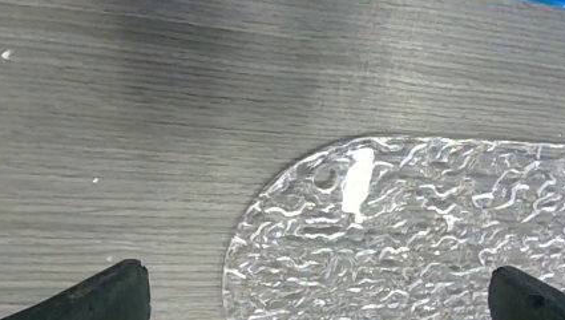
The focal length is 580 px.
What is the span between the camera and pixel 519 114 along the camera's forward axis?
219mm

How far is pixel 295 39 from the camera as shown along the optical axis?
19.0 centimetres

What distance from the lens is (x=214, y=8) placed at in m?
0.181

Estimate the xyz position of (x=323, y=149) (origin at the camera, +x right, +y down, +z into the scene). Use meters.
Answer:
(0.015, -0.004, 0.206)

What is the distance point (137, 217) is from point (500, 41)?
14.3 cm

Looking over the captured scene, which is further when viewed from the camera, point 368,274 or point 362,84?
point 368,274

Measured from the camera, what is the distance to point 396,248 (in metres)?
0.230

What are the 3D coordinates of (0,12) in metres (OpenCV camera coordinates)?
(-0.078, -0.041, 0.170)

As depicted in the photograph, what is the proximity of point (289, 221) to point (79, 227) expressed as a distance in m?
0.073

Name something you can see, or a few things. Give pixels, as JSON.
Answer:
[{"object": "clear oval textured plate", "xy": [509, 255]}]

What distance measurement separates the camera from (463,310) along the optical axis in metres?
0.250

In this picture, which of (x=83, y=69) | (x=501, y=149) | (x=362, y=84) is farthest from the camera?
(x=501, y=149)

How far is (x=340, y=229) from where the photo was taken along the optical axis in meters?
0.220

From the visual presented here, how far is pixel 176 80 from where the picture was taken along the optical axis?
0.187m

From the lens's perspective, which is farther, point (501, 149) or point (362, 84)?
point (501, 149)

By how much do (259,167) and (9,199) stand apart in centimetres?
8.1

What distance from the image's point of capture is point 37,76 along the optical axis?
178 mm

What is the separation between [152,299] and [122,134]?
0.065m
